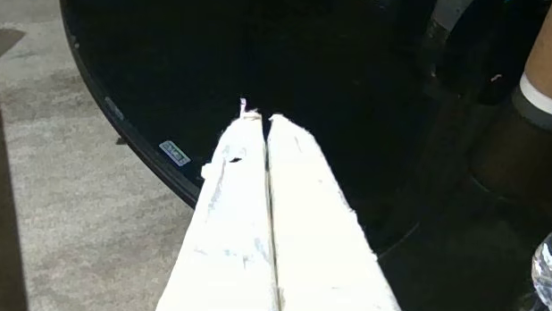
Depth estimate for pixel (354, 56), please. (in metres)
0.492 m
What's the range from the camera to pixel (454, 203)? (in metres)
0.398 m
I want to know how far pixel (537, 84) is from the camera. (in metres)
0.466 m
Can you tell how far pixel (214, 50) is from the camera? (in metres)
0.477 m
